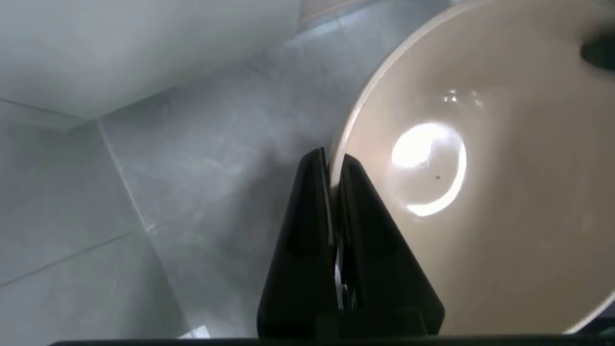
Along the camera's viewing axis, pixel (290, 136) is sixty-eight centimetres out.
distance from pixel (56, 220) to the grey floor at (193, 192) is roughly twenty-six centimetres
Between the grey floor at (193, 192) and pixel (608, 246), the one closer to the camera is pixel (608, 246).
The picture puts pixel (31, 208) at a depth of forty centimetres.
The nearer to the camera, of pixel (428, 250) and pixel (537, 306), is pixel (537, 306).
Weighing pixel (591, 217) against pixel (56, 220) for camera distance, the nearer is pixel (591, 217).
